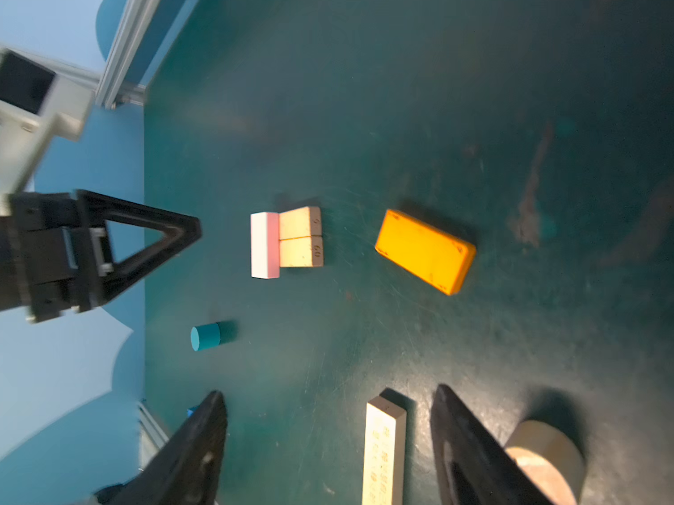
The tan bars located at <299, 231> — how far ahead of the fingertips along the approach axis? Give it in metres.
0.183 metres
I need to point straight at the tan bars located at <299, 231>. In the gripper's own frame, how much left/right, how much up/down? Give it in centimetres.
Left by 1.7 centimetres; down by 3.3 centimetres
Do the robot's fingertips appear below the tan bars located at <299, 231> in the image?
Yes
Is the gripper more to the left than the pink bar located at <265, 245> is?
No
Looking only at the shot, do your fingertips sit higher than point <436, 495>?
Yes
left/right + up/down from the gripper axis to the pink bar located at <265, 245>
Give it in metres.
Left by 0.050 metres; down by 0.051 metres
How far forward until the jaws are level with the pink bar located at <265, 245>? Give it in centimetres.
19.0 centimetres
